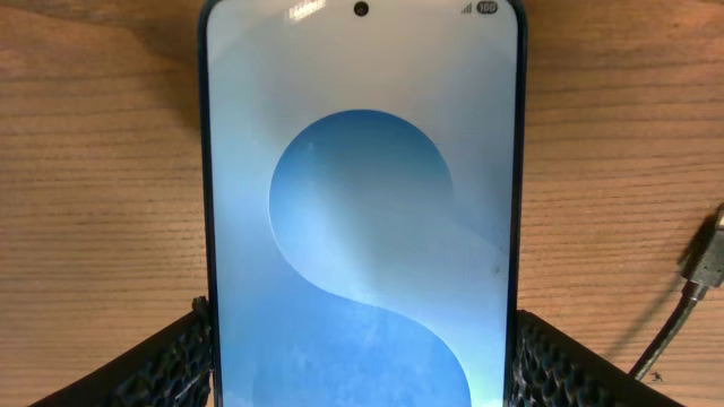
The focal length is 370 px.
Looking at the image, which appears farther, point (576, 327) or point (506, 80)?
point (576, 327)

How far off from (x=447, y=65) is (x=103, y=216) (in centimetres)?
12.6

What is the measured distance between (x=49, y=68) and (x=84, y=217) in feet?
0.164

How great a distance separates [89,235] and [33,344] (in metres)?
0.068

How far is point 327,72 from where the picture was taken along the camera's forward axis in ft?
0.247

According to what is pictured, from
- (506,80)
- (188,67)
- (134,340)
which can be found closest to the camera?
(506,80)

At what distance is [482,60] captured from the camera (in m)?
0.076

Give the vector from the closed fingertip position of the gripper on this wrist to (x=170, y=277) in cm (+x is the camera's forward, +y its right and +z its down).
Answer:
(4.6, -7.4, -0.5)

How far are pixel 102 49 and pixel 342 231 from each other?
0.293ft

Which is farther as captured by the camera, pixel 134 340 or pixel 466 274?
pixel 134 340

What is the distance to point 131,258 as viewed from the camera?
13.6 cm

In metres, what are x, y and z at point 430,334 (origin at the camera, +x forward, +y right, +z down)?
(0.087, 0.016, 0.031)

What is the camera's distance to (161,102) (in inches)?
4.38

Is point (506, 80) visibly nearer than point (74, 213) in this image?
Yes

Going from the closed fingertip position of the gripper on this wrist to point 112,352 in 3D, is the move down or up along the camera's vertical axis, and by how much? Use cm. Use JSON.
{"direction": "down", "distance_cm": 3.1}

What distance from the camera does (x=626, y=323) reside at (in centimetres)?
15.9

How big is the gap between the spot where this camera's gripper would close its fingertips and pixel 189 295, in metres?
0.085

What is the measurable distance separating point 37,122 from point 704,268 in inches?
9.32

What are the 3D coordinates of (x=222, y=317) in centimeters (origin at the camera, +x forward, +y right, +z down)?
(8.6, -3.3, 2.7)

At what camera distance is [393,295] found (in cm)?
8.5

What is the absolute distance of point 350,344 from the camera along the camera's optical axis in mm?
87

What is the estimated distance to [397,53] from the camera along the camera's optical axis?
7.5cm

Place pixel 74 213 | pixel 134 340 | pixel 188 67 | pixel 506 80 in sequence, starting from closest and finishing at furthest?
pixel 506 80, pixel 188 67, pixel 74 213, pixel 134 340

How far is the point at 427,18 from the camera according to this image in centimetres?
7.4

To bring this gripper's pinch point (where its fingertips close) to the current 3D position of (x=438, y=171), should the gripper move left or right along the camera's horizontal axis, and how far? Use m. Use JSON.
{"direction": "right", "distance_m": 0.017}

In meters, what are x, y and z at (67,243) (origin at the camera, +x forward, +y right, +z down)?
(0.133, -0.109, 0.014)

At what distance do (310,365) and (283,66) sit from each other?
0.068m
